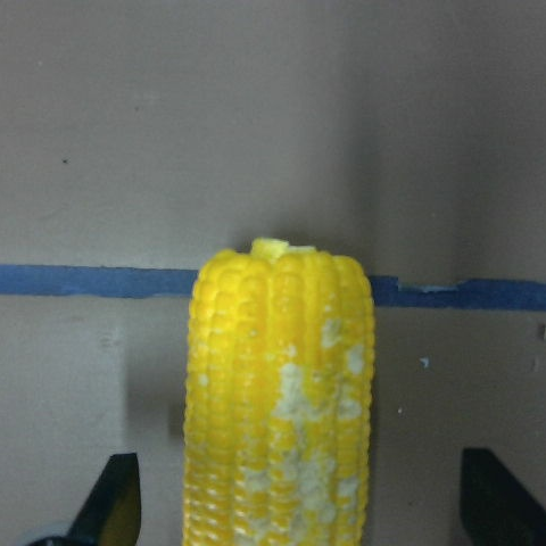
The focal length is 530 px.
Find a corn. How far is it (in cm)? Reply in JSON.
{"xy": [281, 340], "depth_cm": 13.0}
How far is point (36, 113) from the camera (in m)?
0.173
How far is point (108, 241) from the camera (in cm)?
17.4
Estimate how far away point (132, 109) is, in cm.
17.3
